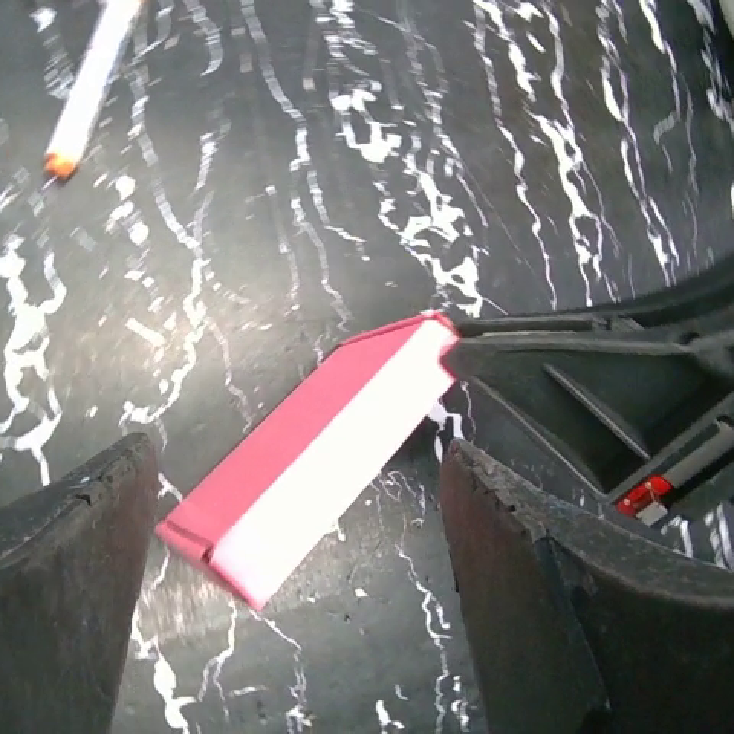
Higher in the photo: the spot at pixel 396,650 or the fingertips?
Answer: the fingertips
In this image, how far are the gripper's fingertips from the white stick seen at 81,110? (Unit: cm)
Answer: 21.0
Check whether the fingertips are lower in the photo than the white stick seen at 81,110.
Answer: yes
